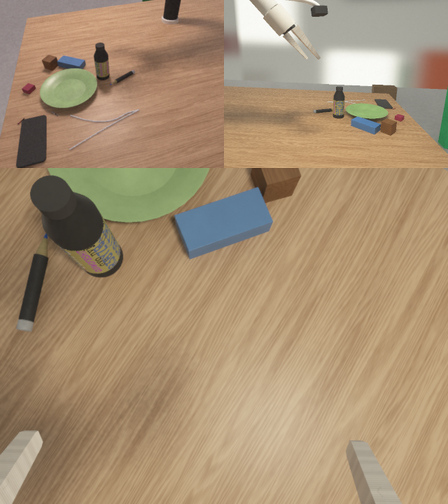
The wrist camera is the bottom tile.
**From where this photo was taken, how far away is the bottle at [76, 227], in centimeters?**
28.4 centimeters

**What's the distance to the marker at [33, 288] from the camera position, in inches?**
14.4 inches

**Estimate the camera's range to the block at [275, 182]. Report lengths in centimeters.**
37.3 centimeters

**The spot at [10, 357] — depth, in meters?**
0.369 meters

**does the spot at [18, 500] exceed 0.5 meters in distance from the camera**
no

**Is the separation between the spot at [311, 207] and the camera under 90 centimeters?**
yes

